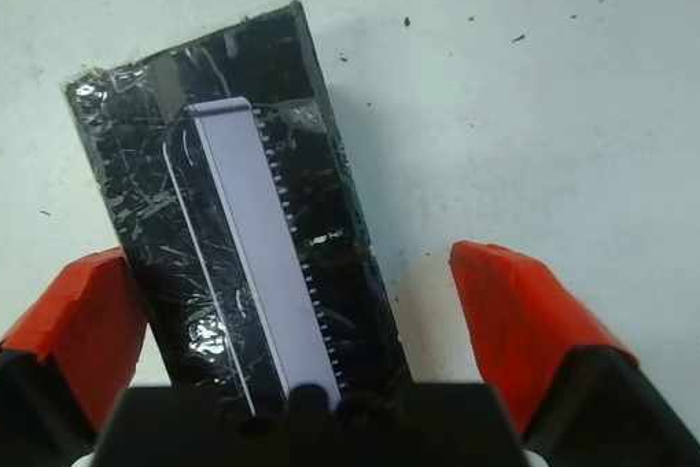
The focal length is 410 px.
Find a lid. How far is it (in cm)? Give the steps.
Pixel: (243, 210)
Edge pixels: (133, 269), (355, 194)
Size in pixels = sqrt((355 - 133)^2 + (269 - 194)^2) = 234 px
True size: about 5.7 cm
Depth = focal length * true size / size in pixels = 410 * 5.7 / 234 = 10.0 cm
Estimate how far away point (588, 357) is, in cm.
7.1
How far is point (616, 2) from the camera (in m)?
0.112
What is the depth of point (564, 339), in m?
0.075
